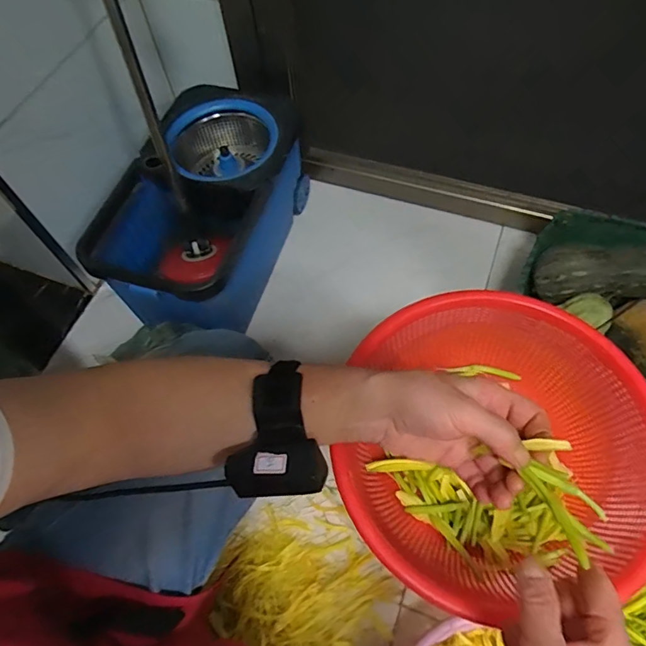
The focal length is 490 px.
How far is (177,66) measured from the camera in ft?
3.31

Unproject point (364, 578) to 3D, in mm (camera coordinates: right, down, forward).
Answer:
(65, 396, 755)

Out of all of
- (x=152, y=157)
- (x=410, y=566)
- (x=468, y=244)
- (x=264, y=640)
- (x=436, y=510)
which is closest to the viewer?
(x=410, y=566)

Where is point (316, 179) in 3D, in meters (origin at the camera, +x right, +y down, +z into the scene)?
(-0.015, -0.324, 1.097)

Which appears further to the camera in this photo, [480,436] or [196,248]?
[196,248]

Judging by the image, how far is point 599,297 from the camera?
0.81 meters

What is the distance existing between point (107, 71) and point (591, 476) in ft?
2.79

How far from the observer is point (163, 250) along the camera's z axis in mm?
874

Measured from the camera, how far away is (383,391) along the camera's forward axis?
0.35 meters

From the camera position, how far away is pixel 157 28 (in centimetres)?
89.9

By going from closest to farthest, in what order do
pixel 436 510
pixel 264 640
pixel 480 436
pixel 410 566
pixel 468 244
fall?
pixel 480 436 < pixel 410 566 < pixel 436 510 < pixel 264 640 < pixel 468 244

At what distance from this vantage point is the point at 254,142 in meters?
1.00

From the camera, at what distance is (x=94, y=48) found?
0.70 m

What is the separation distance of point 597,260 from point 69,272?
957mm

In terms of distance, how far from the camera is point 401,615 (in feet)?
2.40

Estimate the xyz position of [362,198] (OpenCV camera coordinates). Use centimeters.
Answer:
(8.9, -28.3, 110.4)

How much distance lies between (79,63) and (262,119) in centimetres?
31.1

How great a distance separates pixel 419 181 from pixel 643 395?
739 millimetres

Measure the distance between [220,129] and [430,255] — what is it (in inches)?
19.67

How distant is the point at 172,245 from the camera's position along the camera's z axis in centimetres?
87.7

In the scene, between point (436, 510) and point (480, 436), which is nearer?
point (480, 436)

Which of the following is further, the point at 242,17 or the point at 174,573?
the point at 242,17

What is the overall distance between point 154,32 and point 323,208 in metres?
0.46
